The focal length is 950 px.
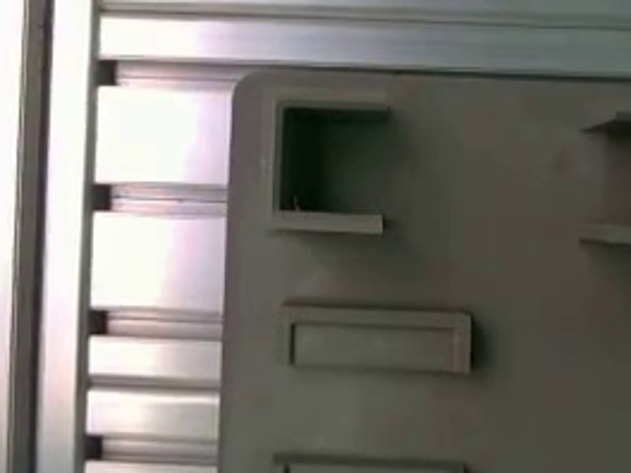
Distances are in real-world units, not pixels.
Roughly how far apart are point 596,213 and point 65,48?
0.17 metres

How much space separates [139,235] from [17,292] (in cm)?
4.3

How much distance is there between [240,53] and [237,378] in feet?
0.33

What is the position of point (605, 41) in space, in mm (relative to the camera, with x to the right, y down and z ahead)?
(92, -62, 292)

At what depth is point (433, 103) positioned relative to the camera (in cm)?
29.0

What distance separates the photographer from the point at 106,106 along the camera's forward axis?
30.2 cm

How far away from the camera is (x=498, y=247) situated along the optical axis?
290 millimetres

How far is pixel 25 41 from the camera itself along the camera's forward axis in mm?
300

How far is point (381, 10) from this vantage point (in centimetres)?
29.6

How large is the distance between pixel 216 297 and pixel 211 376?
25 millimetres

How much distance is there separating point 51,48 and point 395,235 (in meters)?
0.13

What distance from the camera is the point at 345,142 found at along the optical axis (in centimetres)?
29.1

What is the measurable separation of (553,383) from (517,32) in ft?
0.36

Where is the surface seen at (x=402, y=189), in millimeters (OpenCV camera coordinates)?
(27, -15, 291)

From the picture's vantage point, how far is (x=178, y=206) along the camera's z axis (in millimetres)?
304

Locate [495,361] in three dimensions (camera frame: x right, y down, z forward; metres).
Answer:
(0.056, 0.038, 0.291)

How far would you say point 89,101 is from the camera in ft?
0.99

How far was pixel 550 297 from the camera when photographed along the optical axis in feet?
0.95
